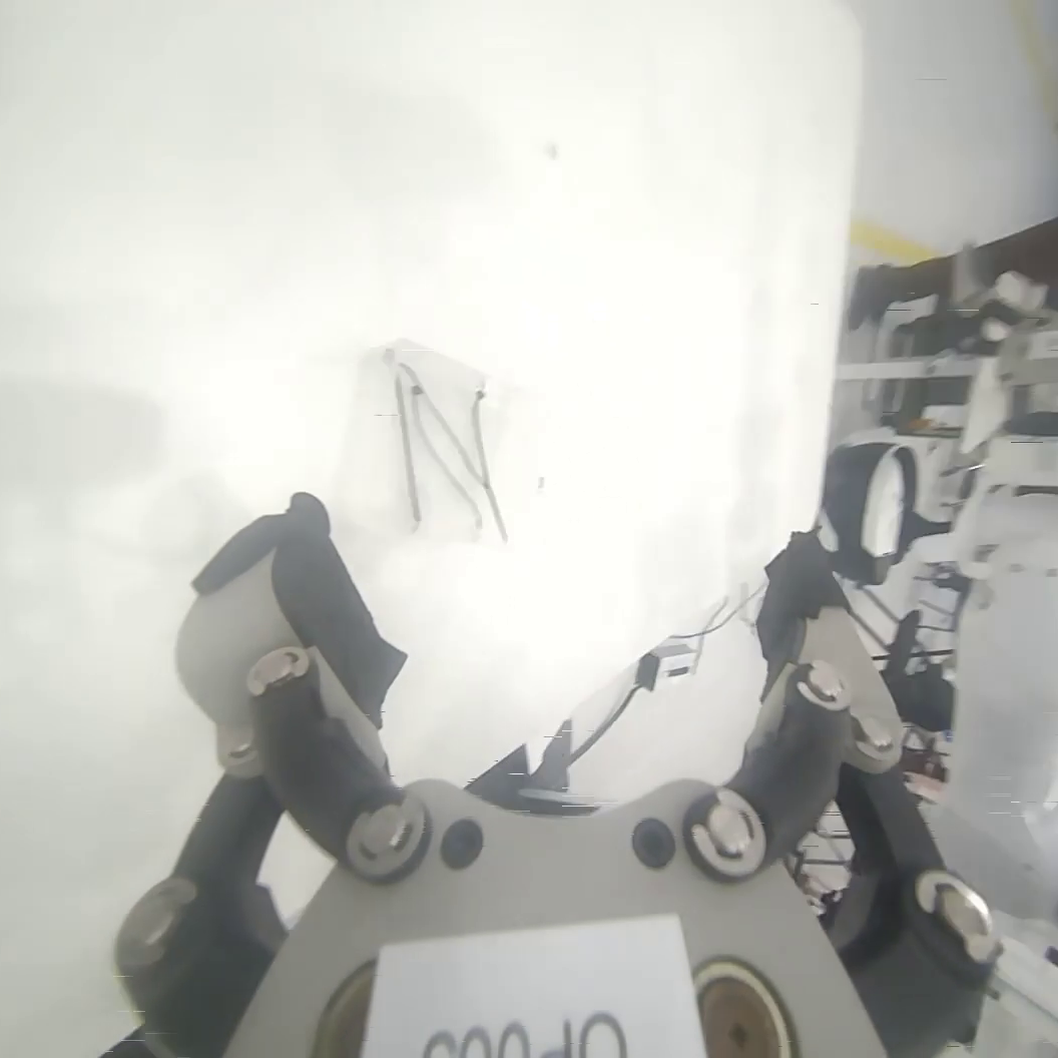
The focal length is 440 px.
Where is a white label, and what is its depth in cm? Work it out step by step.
Location: (600, 990)
Edges: (375, 986), (692, 986)
Apparent size = 692 - 375 = 317 px
Real size ≈ 3.3 cm
Distance from the camera = focal length · real size / apparent size = 440 · 3.3 / 317 = 4.6 cm
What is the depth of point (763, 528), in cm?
58.1
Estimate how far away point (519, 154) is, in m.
0.269
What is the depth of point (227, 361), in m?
0.200
